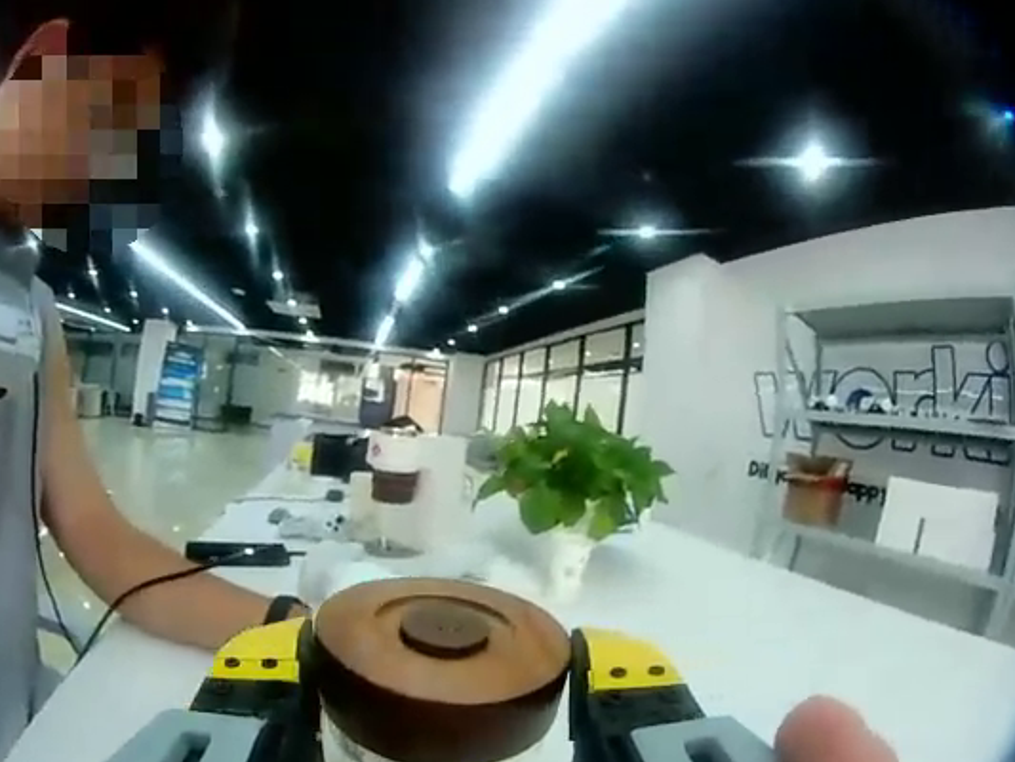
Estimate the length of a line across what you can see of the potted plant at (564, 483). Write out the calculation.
Actual size: about 27.4 cm
Edge pixels: (511, 431), (614, 531)
Apparent size = sqrt((614 - 511)^2 + (531 - 431)^2) = 144 px
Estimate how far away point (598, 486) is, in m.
0.655
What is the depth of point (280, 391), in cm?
539.1
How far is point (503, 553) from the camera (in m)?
0.744
